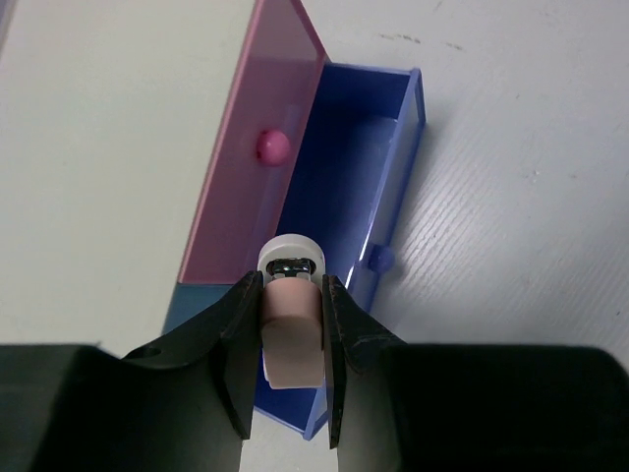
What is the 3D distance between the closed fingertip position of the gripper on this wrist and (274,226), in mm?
90

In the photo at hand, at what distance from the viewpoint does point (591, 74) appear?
25.9cm

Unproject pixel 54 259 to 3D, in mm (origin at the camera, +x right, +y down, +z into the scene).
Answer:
(-127, 10, 192)

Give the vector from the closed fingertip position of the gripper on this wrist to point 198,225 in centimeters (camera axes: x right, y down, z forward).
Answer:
(-4.2, -2.3, 1.7)

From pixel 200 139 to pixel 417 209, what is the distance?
17.7 centimetres

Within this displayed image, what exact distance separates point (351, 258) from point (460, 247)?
80 millimetres

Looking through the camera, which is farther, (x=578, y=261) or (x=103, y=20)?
(x=578, y=261)

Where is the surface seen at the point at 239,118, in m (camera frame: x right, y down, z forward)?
(-0.031, -0.055, 0.174)

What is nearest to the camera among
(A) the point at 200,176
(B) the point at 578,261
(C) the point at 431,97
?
(A) the point at 200,176

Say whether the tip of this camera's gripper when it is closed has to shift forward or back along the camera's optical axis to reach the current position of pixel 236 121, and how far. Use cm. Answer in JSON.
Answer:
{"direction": "forward", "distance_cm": 2.3}

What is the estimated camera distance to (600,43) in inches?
10.20

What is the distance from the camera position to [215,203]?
6.85 inches

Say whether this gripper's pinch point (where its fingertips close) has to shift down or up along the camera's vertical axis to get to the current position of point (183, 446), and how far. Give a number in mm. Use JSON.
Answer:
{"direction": "down", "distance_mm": 17}

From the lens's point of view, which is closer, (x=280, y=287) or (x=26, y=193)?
(x=280, y=287)

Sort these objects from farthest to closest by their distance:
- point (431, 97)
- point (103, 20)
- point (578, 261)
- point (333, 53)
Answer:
point (333, 53)
point (431, 97)
point (578, 261)
point (103, 20)

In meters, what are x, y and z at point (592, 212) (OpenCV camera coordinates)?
(0.186, -0.018, 0.249)

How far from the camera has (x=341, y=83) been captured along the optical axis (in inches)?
10.37

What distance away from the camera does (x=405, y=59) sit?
306 millimetres

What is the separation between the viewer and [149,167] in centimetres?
17.7

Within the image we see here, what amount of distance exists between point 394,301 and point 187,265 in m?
0.171

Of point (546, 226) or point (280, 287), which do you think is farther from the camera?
point (546, 226)

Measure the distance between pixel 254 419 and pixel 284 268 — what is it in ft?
0.721

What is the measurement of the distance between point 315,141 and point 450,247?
0.137m

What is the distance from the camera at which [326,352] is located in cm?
10.7

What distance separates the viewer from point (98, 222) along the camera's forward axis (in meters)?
0.184

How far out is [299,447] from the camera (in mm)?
297

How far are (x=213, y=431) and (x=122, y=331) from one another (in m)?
0.119
